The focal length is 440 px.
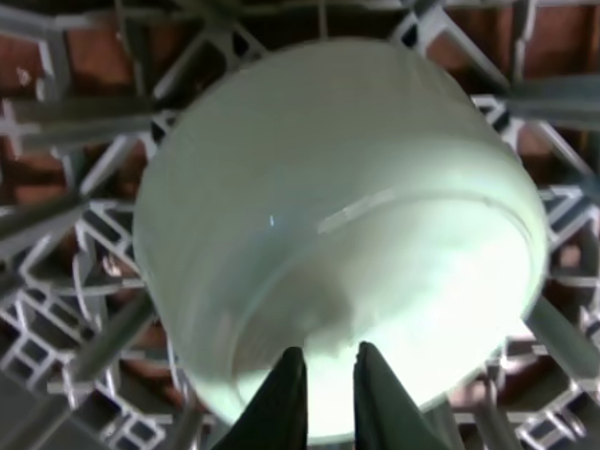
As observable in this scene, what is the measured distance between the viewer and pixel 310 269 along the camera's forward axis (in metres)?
0.09

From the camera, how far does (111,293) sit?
21.3 cm

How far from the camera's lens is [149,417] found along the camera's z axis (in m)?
0.22

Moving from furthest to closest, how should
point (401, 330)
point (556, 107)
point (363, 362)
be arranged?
1. point (556, 107)
2. point (401, 330)
3. point (363, 362)

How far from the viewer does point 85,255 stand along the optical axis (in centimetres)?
20.0

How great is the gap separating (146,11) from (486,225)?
14.4cm

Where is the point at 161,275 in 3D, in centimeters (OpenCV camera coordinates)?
(-3.4, 1.2, 10.9)

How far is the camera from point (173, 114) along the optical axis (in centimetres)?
18.1

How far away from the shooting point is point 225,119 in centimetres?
10.2

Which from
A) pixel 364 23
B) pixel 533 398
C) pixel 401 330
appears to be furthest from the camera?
pixel 533 398

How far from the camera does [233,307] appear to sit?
0.316 feet

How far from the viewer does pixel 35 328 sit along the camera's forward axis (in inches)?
8.52

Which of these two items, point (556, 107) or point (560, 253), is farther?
point (560, 253)

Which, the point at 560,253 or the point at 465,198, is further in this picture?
the point at 560,253

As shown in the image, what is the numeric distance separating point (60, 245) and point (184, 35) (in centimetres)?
11.3

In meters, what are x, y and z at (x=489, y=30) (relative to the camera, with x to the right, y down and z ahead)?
(0.077, -0.079, 0.171)

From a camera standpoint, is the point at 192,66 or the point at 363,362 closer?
the point at 363,362

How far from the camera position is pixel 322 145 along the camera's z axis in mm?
91

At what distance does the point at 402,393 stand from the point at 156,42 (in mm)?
167

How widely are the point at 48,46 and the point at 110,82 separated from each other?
26mm

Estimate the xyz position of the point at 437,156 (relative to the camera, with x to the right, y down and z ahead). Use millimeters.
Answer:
(29, -14, 90)

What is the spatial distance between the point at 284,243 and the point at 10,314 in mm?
189

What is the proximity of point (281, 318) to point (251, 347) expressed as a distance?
0.035 feet
